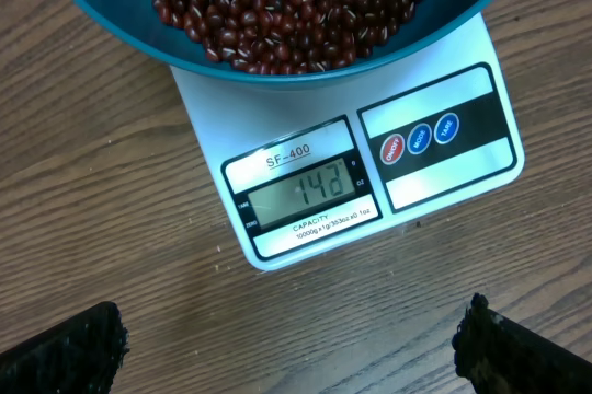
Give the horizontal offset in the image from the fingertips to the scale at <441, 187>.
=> I'd say 7cm to the right.
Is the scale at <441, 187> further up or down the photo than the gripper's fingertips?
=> The scale at <441, 187> is further up in the photo.
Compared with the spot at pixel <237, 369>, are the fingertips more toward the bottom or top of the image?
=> The fingertips are nearer the top of the image than the spot at pixel <237, 369>.
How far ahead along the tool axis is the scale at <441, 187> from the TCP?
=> 10cm.
